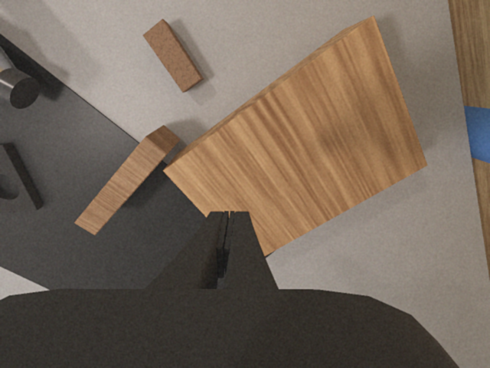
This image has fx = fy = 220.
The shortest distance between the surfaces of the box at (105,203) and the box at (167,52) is 4.1 cm.
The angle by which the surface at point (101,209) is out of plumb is 90°.
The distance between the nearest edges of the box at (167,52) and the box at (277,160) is 4.1 cm.
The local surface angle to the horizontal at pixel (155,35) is 0°.
